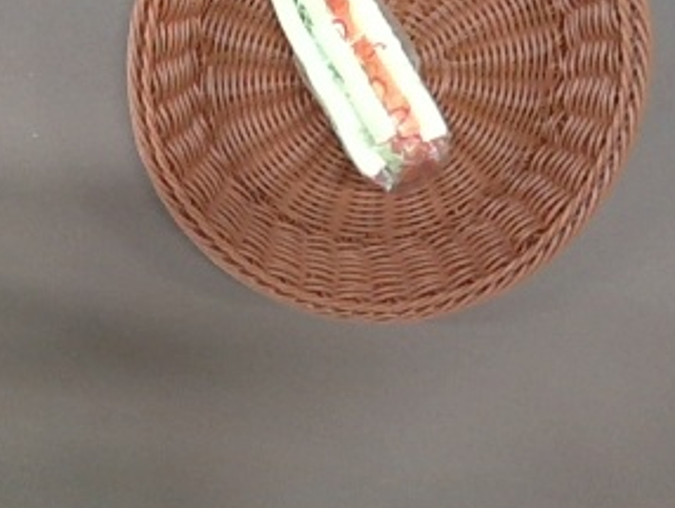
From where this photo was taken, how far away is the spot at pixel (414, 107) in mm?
464 millimeters.
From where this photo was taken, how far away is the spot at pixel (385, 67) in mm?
475 millimeters.
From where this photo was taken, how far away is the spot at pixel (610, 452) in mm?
660 millimeters.
